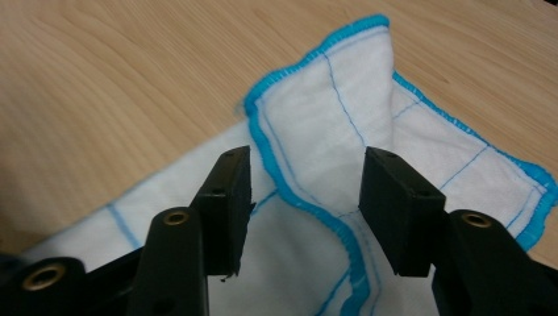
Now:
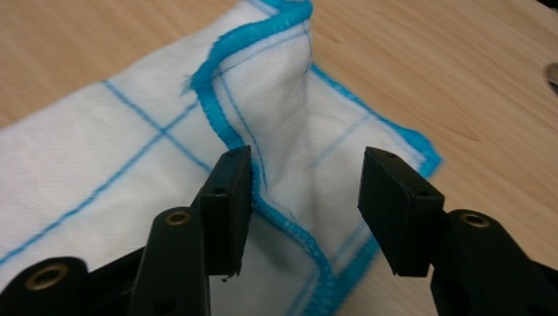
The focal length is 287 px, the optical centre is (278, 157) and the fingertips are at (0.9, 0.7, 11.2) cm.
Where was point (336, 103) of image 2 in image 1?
[456, 135]
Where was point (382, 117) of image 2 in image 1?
[499, 150]
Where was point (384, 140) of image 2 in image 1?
[505, 170]
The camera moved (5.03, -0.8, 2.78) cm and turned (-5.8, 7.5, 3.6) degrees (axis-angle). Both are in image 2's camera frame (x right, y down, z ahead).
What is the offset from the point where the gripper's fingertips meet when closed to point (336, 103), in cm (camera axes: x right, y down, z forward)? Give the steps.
Match in image 1: (456, 135)
Lens distortion: small
Corrected for the turn = (456, 135) rotated by (5.8, -7.5, -3.6) degrees = (407, 98)
Parallax in x = 407 - 336 = 71 px
Pixels from centre = 407 - 278 = 129 px
Depth = (focal length * move right - pixels from centre * move ahead) / parallax = (287 * 5.03 - 129 * 2.78) / 71 = (1443.61 - 358.62) / 71 = 1084.99 / 71 = 15.3 cm
Right of the camera = (x - centre x) * depth / focal length = (336 - 278) * 15.3 / 287 = 3.1 cm
Down from the camera = (y - centre y) * depth / focal length = (103 - 157) * 15.3 / 287 = -2.9 cm
From the fingertips = (right, down, depth) - fingertips = (3.1, -2.9, 15.3) - (0.9, 0.7, 11.2) = (2.2, -3.6, 4.1) cm
Between the fingers? no
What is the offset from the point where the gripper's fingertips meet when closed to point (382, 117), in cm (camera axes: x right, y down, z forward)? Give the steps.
Match in image 1: (499, 150)
Lens distortion: small
Corrected for the turn = (499, 150) rotated by (5.8, -7.5, -3.6) degrees = (444, 111)
Parallax in x = 444 - 382 = 62 px
Pixels from centre = 444 - 278 = 166 px
Depth = (focal length * move right - pixels from centre * move ahead) / parallax = (287 * 5.03 - 166 * 2.78) / 62 = (1443.61 - 461.48) / 62 = 982.13 / 62 = 15.8 cm
Right of the camera = (x - centre x) * depth / focal length = (382 - 278) * 15.8 / 287 = 5.7 cm
Down from the camera = (y - centre y) * depth / focal length = (117 - 157) * 15.8 / 287 = -2.2 cm
From the fingertips = (right, down, depth) - fingertips = (5.7, -2.2, 15.8) - (0.9, 0.7, 11.2) = (4.8, -2.9, 4.6) cm
Between the fingers? no
